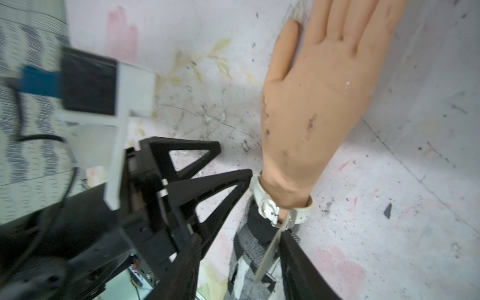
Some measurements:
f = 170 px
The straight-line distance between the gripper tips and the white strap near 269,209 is 50 millimeters.
